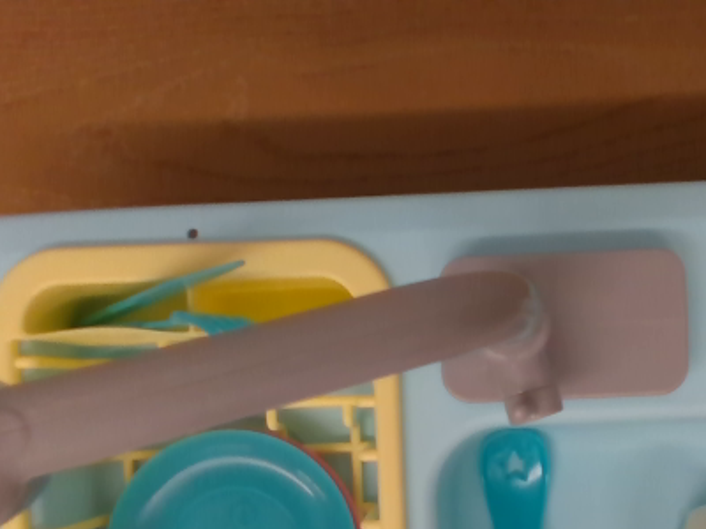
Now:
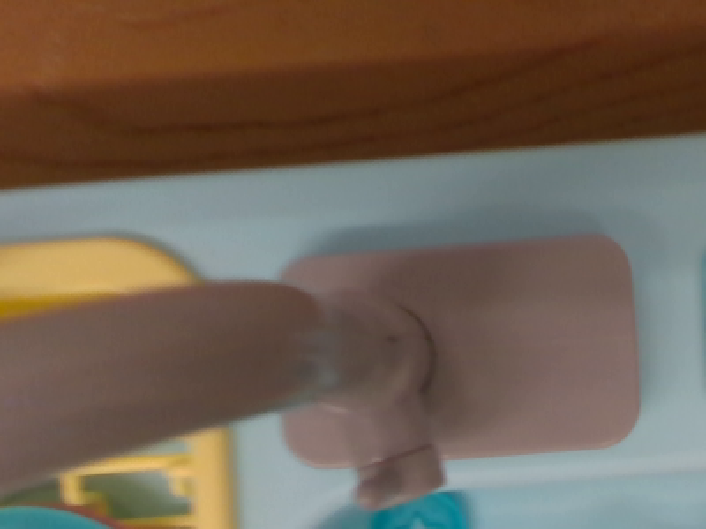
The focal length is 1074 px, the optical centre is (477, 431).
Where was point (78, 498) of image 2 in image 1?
[275, 426]
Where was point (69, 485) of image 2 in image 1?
[269, 416]
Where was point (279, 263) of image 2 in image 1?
[440, 261]
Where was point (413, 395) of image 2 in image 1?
[545, 351]
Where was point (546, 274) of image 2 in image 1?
[628, 275]
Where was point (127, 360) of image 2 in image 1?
[463, 311]
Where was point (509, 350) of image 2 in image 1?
[601, 326]
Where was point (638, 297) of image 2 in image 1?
[688, 293]
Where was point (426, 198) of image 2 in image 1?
[544, 220]
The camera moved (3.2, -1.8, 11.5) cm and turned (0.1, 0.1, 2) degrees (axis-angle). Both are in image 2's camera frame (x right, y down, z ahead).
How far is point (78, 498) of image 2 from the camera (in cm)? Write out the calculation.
Match in image 1: (275, 426)
Lens distortion: small
Corrected for the turn = (275, 426) rotated by (-0.1, -0.1, -2) degrees = (273, 435)
Shift in x = 273 − 78 = 195 px
Pixels from centre = 273 − 477 = -204 px
Depth = (focal length × move right − pixels from centre × move ahead) ÷ shift = (1074 × 3.2 − (-204) × 11.5) ÷ 195 = (3436.8 − (-2346)) ÷ 195 = 5782.8 ÷ 195 = 29.7 cm
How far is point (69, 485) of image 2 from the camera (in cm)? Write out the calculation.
Match in image 1: (269, 416)
Lens distortion: small
Corrected for the turn = (269, 416) rotated by (-0.1, -0.1, -2) degrees = (267, 425)
Shift in x = 267 − 69 = 198 px
Pixels from centre = 267 − 477 = -210 px
Depth = (focal length × move right − pixels from centre × move ahead) ÷ shift = (1074 × 3.2 − (-210) × 11.5) ÷ 198 = (3436.8 − (-2415)) ÷ 198 = 5851.8 ÷ 198 = 29.6 cm
